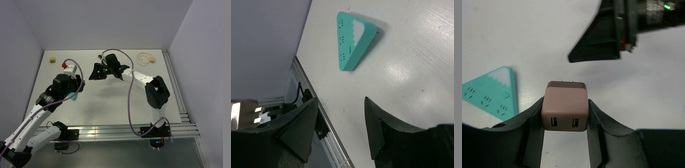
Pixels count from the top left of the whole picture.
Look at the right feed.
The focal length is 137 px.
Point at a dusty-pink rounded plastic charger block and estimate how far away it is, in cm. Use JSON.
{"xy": [565, 109], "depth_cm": 11.2}
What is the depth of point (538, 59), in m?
0.395
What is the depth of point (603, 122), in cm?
8.3
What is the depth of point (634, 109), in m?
0.426
